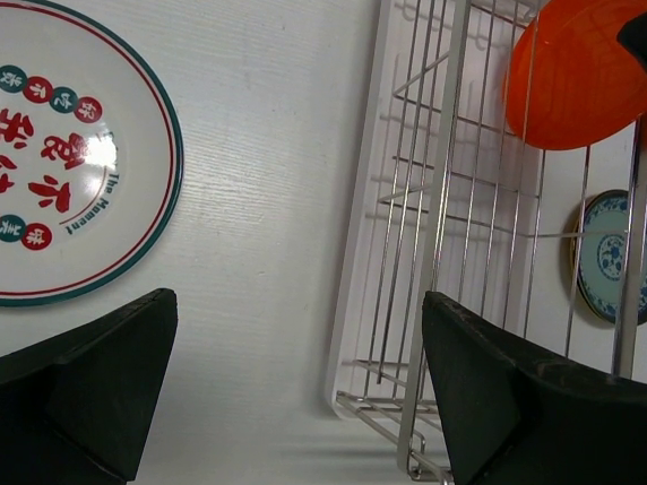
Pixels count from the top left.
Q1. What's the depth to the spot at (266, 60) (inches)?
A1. 14.6in

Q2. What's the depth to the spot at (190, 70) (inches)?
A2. 13.7in

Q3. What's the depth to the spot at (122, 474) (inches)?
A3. 4.2in

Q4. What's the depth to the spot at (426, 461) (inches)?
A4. 9.2in

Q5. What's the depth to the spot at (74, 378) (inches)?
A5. 3.4in

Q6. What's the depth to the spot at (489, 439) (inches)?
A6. 3.6in

